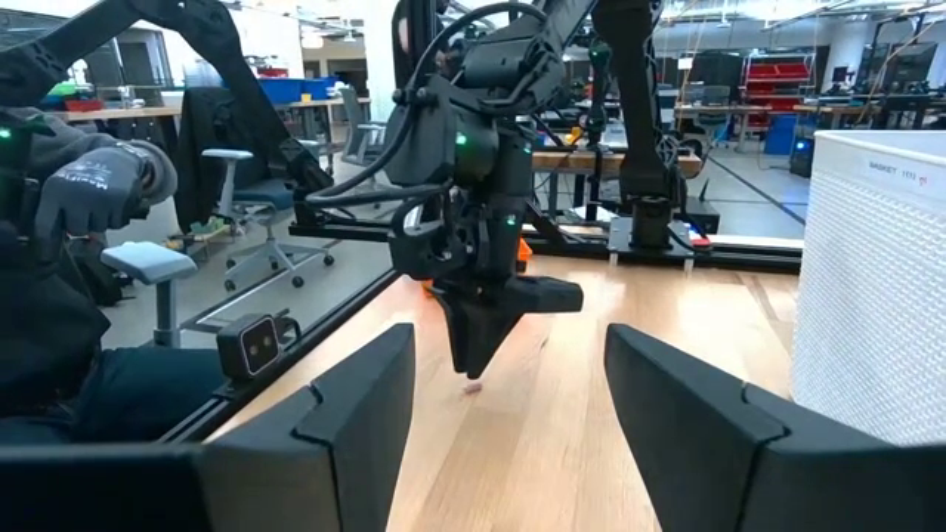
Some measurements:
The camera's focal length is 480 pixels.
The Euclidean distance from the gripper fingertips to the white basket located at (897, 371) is 26.2 cm.
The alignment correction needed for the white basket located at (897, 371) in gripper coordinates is 21.5 cm right and 8.5 cm down.
